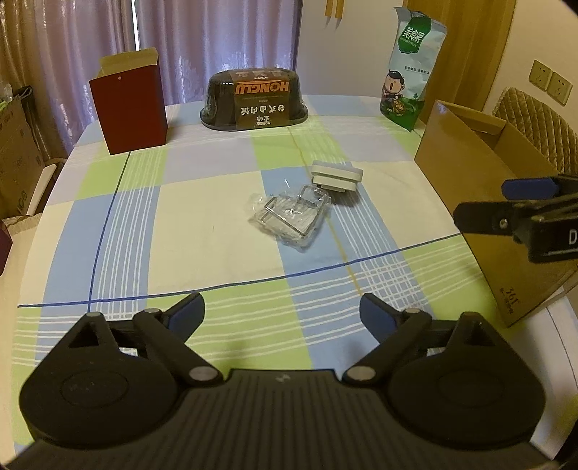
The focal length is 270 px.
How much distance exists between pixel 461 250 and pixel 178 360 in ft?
1.205

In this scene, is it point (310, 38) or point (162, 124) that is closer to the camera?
point (162, 124)

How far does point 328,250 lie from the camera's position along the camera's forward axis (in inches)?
11.68

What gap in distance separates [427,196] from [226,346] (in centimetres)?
35.4

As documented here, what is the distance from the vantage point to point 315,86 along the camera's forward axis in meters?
1.090

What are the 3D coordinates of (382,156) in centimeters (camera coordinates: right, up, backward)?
(17.4, 13.1, -43.7)

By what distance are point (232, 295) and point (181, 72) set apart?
132.0 cm

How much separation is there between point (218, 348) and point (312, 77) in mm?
1201

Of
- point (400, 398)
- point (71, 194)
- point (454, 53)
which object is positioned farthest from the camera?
point (454, 53)

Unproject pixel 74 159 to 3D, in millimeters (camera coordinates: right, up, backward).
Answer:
(-382, 132, -373)

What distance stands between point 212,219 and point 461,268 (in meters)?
0.321

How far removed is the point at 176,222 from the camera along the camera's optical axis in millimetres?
306

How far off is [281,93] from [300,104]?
57mm

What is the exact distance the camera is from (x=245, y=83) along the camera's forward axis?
402mm

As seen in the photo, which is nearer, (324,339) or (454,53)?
(324,339)

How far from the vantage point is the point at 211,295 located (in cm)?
25.0

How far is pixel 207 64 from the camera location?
116.2 cm

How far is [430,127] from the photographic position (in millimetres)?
373

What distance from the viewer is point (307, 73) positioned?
1.126 metres

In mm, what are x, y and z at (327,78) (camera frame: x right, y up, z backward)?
(181, 615, -956)

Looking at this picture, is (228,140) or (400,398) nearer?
(400,398)

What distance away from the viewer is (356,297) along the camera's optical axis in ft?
0.852

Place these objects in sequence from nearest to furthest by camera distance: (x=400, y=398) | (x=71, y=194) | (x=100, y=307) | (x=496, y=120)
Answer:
(x=400, y=398), (x=100, y=307), (x=71, y=194), (x=496, y=120)
